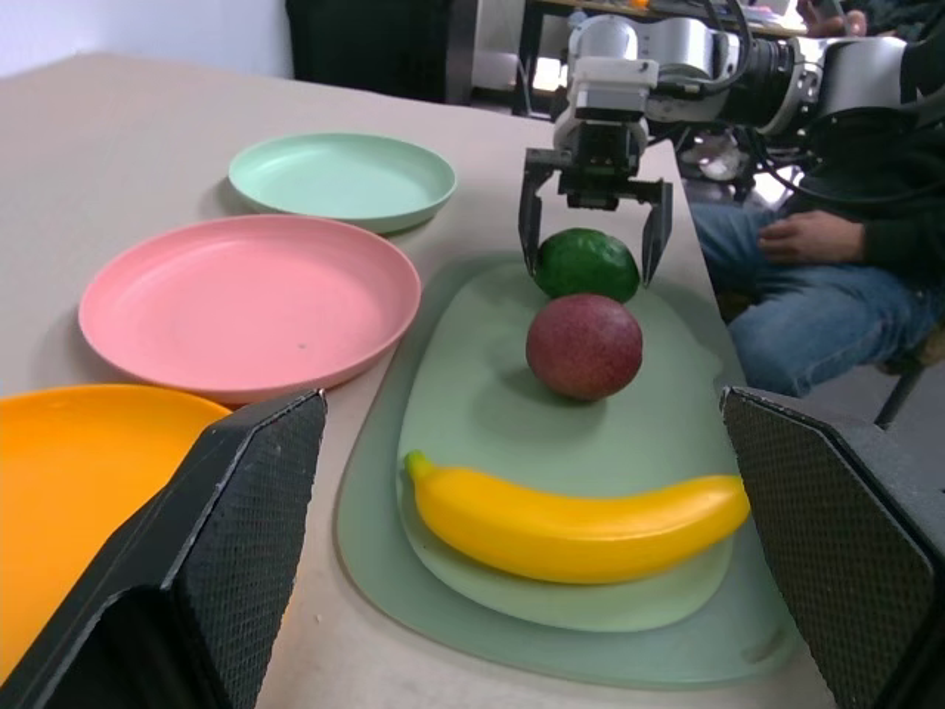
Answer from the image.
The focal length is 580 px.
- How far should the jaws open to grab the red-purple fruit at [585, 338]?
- Looks like 6.2 cm.
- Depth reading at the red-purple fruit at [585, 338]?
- It's roughly 30.6 cm from the lens.
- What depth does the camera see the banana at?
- Estimated at 23.1 cm.
